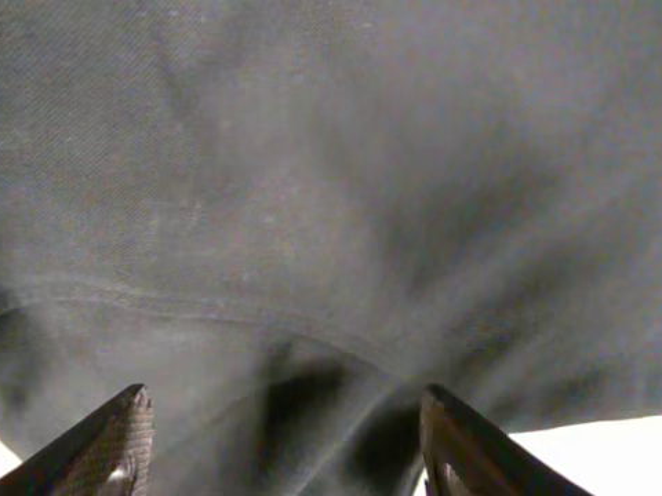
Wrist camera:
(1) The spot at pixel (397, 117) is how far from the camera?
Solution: Approx. 0.147 meters.
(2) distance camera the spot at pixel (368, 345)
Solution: Approx. 0.168 meters.
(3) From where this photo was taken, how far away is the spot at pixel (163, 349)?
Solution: Approx. 0.147 meters.
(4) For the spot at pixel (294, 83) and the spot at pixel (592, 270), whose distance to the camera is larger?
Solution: The spot at pixel (592, 270).
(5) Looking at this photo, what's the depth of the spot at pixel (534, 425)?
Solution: Approx. 0.204 meters.
